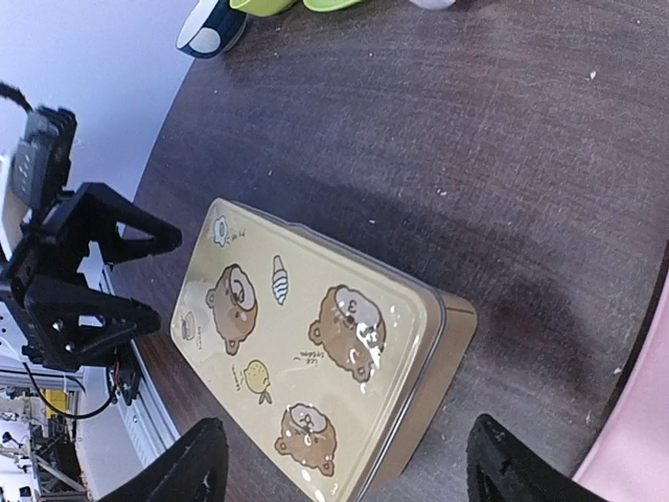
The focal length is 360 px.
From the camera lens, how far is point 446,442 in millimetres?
160

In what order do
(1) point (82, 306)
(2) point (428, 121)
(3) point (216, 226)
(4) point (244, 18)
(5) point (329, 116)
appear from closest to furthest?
(1) point (82, 306) < (2) point (428, 121) < (3) point (216, 226) < (5) point (329, 116) < (4) point (244, 18)

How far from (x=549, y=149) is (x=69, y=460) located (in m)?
3.844

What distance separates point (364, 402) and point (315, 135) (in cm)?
20.3

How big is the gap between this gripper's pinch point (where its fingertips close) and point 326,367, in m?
0.062

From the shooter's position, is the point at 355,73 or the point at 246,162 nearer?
the point at 355,73

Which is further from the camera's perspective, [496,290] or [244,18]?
[244,18]

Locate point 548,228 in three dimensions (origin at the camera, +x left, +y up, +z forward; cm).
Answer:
(-10.1, 1.0, 15.2)

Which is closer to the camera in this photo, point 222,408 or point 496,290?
point 496,290

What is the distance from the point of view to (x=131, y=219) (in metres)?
0.221

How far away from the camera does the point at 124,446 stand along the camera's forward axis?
1.360 feet

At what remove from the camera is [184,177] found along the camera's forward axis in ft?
1.357

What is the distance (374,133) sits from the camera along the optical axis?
9.12 inches

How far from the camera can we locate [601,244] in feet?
0.438

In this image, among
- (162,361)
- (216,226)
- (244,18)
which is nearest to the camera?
(216,226)

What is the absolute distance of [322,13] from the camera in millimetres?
307

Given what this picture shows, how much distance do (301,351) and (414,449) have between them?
0.082 meters

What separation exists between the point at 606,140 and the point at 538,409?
135 millimetres

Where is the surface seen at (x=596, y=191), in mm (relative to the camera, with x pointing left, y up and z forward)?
(-123, 27, 138)

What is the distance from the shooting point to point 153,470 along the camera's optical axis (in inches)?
2.42

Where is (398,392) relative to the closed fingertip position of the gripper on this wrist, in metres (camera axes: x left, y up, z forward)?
(-0.021, -0.002, 0.038)

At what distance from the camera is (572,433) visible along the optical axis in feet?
0.404

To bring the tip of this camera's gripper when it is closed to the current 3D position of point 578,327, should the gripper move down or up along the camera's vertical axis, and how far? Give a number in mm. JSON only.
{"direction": "up", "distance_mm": 18}

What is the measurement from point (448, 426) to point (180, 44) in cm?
51.7

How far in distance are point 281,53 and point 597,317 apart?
14.16 inches

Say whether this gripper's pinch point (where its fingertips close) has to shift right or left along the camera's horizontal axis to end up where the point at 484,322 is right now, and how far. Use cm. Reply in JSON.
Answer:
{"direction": "right", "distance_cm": 7.0}

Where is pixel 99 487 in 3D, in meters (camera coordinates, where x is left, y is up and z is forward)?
(0.503, -0.501, 0.505)
